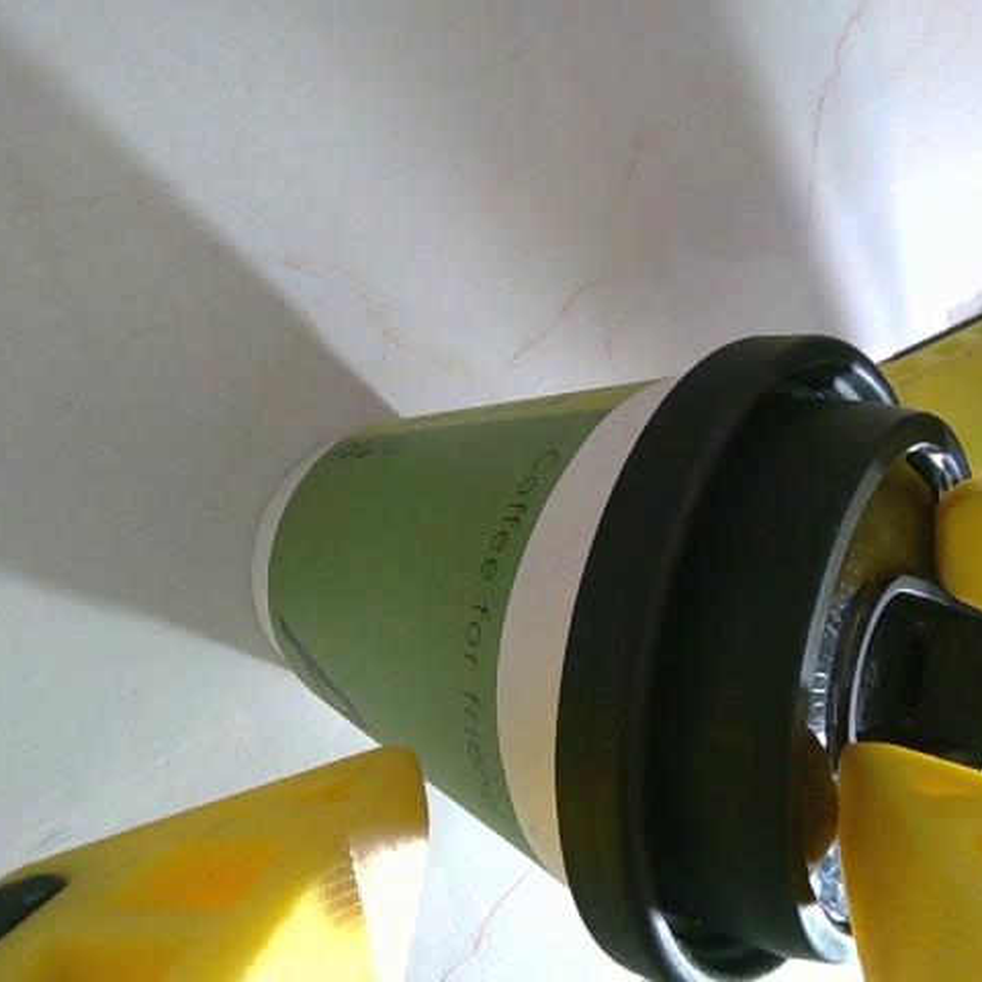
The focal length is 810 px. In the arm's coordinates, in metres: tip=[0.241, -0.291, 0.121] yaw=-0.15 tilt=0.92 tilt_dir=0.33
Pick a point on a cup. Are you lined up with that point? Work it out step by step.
Cup: at (451, 616)
Going straight down, the gripper lands at: (626, 789)
Offset right in the image ≈ -0.004 m
Offset up in the image ≈ 0.018 m
Image right, in the arm's axes = (cos(yaw), sin(yaw)) = (cos(-0.15), sin(-0.15)) = (0.989, -0.149)
Image up, in the arm's axes = (-sin(yaw), cos(yaw)) = (0.149, 0.989)
Move = offset right × image right + offset up × image up = -0.004 × (0.989, -0.149) + 0.018 × (0.149, 0.989) = (-0.001, 0.018) m
New position = tip + move = (0.241, -0.291) + (-0.001, 0.018) = (0.240, -0.273) m
Distance to move = √((-0.001)² + 0.018²) = 0.018 m
Lined up (within 0.02 m)? 0.018 < 0.02, so yes
